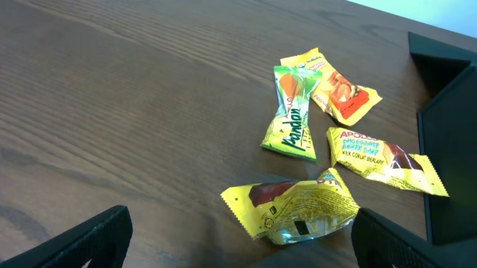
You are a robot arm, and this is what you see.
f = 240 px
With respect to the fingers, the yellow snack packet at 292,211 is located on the right.
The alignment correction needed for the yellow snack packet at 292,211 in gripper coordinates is 4.0 cm right and 6.0 cm down.
